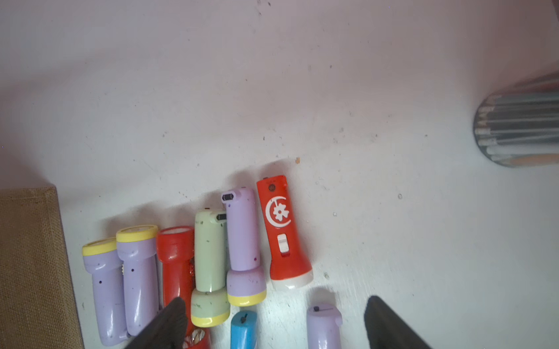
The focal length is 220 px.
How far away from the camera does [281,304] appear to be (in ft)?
0.897

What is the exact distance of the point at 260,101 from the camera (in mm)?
293

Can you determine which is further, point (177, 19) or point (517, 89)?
point (177, 19)

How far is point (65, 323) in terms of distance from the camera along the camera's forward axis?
28.4 centimetres

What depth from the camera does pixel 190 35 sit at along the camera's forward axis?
0.312 meters

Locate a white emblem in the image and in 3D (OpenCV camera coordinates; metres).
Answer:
(281, 212), at (0.002, 0.040, 0.247)

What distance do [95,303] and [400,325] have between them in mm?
339

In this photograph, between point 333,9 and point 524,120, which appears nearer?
point 524,120

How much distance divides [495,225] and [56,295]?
1.803ft

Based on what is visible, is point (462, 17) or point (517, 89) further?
point (462, 17)

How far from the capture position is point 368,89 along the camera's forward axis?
0.280m

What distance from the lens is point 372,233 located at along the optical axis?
0.268 metres

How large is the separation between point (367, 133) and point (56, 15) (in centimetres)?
48.6

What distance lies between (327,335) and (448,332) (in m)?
0.145

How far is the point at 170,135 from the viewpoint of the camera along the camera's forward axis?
0.303m

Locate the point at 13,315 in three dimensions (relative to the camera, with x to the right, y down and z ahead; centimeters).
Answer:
(-30.3, 15.0, 24.3)

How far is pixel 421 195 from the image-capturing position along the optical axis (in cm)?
26.5

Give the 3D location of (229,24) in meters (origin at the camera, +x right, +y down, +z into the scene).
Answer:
(-0.067, -0.189, 0.307)
